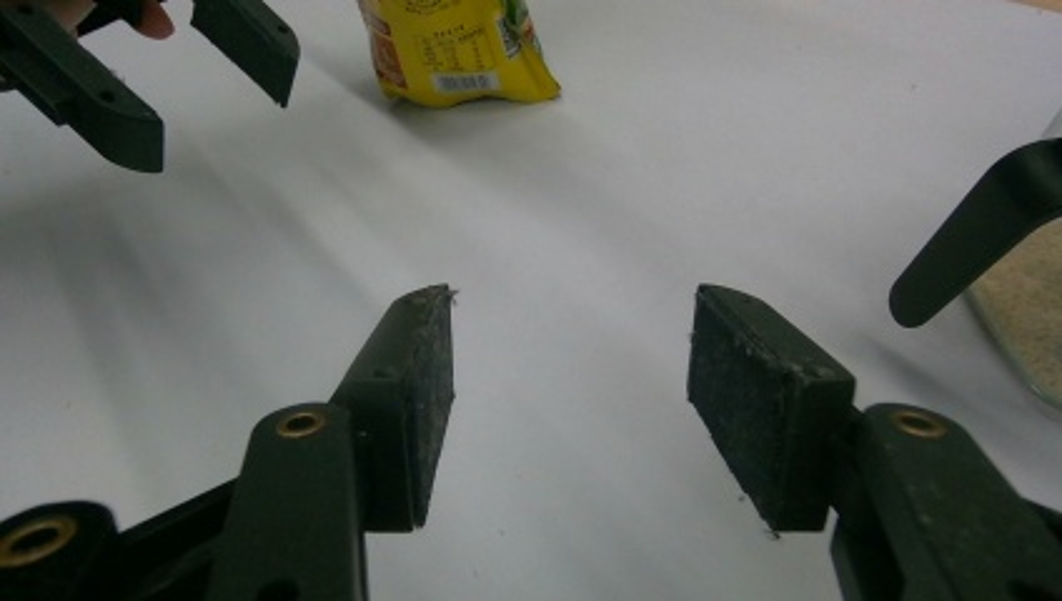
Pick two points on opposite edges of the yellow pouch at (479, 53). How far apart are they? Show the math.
Actual size: about 8.6 cm
Endpoints: (371, 53), (542, 53)
Size in pixels = 542 - 371 = 171 px
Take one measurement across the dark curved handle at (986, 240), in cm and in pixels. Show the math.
Actual size: about 1.6 cm
Endpoints: (959, 206), (1001, 259)
Size in pixels = sqrt((1001 - 959)^2 + (259 - 206)^2) = 68 px
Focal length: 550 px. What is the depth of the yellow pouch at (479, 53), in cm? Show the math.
Distance = focal length * actual size / size in pixels = 550 * 8.6 / 171 = 27.7 cm
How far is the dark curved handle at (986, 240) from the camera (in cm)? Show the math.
Distance = focal length * actual size / size in pixels = 550 * 1.6 / 68 = 12.9 cm
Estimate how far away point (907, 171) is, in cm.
21.9
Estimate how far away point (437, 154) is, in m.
0.273
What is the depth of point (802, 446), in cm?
7.4
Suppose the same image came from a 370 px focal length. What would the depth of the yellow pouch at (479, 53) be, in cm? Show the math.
Distance = focal length * actual size / size in pixels = 370 * 8.6 / 171 = 18.6 cm
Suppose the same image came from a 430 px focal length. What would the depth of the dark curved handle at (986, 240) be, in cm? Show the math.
Distance = focal length * actual size / size in pixels = 430 * 1.6 / 68 = 10.1 cm
